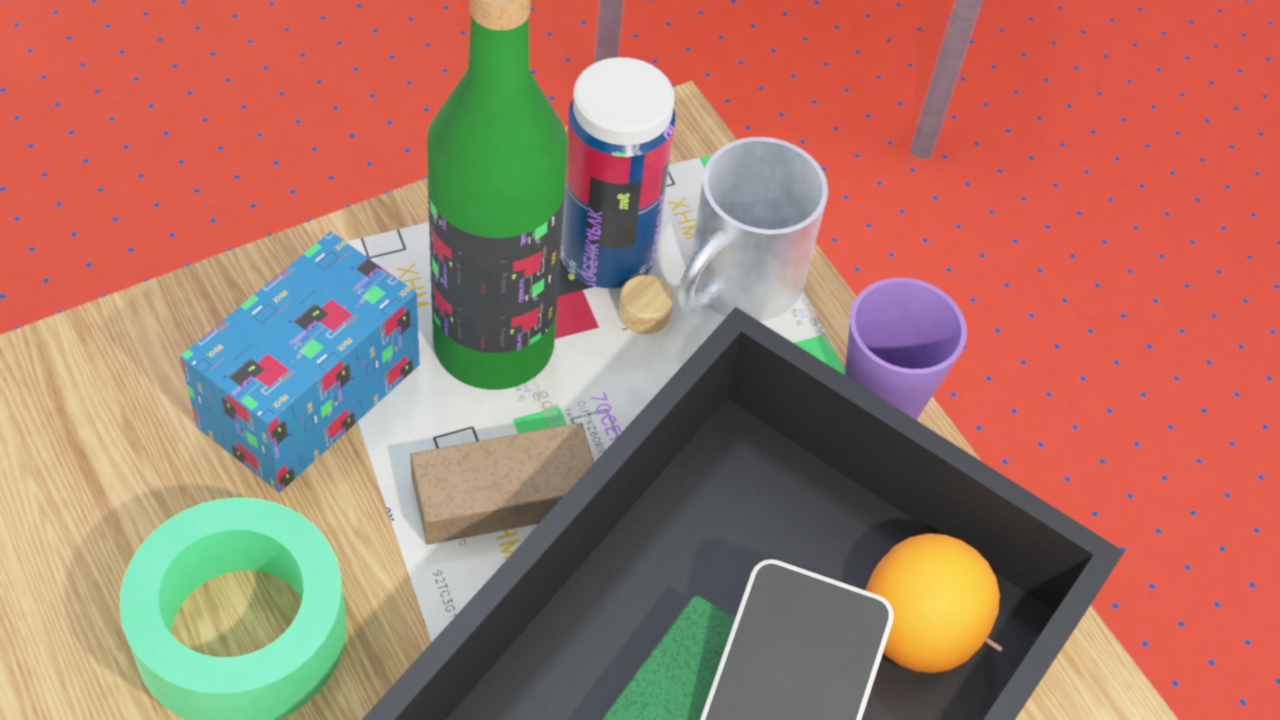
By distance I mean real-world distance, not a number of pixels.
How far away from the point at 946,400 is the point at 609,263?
83.5cm

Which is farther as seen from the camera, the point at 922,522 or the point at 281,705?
the point at 922,522

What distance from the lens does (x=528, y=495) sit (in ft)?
3.304

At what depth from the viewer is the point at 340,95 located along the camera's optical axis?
2.032 m

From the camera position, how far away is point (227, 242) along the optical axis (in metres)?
1.900

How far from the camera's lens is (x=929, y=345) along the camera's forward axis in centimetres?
106.7

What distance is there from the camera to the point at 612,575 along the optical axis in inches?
39.80

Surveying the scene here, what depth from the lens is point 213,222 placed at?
6.278ft

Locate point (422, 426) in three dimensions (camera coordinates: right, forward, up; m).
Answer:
(-0.131, 1.061, -0.040)

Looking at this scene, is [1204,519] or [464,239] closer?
[464,239]

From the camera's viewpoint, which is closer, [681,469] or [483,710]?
[483,710]

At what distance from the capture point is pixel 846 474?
1059 millimetres

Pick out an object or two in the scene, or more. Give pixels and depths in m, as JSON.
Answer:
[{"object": "bottle", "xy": [496, 209], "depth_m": 0.937}, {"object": "cylinder", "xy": [645, 304], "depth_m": 1.100}]

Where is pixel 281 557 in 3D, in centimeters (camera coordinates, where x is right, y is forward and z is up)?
(-19.8, 97.2, -10.9)

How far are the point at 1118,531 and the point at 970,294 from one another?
0.315 metres

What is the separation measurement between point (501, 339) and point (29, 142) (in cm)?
112.0

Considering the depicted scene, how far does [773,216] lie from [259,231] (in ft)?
3.000

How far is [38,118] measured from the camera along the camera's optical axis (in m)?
1.977
